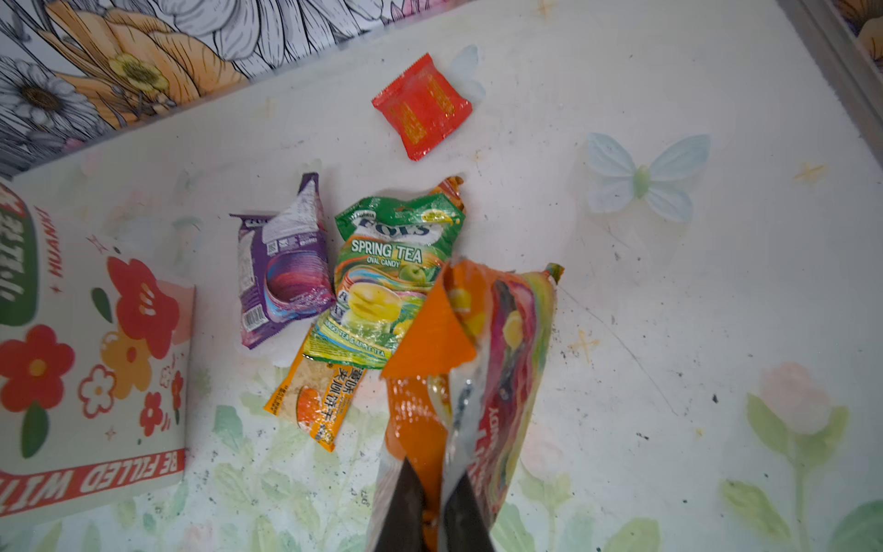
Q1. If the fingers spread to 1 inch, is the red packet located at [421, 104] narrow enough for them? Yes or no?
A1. no

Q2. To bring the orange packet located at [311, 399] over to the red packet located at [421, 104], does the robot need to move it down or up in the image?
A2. up

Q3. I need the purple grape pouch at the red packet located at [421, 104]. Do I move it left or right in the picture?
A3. right

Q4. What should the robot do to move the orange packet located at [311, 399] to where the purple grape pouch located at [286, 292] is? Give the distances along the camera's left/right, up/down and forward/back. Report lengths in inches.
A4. 1.0 inches to the left, 3.7 inches up, 0.2 inches forward

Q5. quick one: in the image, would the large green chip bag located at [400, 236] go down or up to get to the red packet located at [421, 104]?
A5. up

